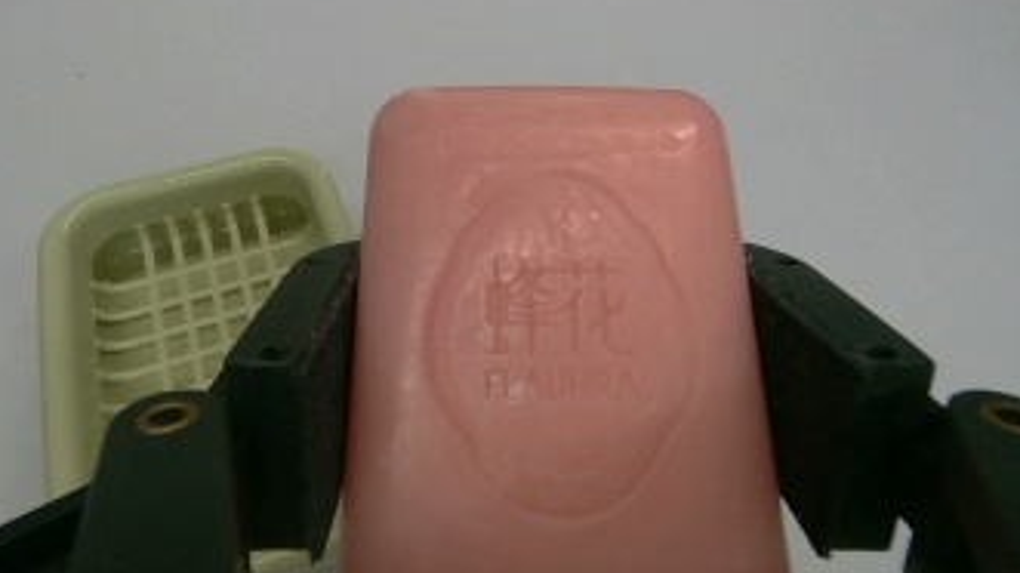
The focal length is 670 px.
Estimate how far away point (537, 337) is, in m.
0.079
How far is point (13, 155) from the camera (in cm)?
24.4
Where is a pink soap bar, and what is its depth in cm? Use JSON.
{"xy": [559, 346], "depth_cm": 7.9}
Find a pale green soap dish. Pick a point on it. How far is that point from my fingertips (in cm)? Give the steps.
Where the fingertips would meet: at (528, 297), depth: about 11.4 cm
Pale green soap dish: at (189, 284), depth: about 20.2 cm
Ahead = object depth - fingertip depth = 20.2 - 11.4 = 8.8 cm
Right of the fingertips: about -9.5 cm
Down from the fingertips: about 0.2 cm
Straight-line distance = sqrt(ahead^2 + right^2 + down^2) = sqrt(8.8^2 + (-9.5)^2 + 0.2^2) = 13.0 cm
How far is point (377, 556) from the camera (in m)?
0.072
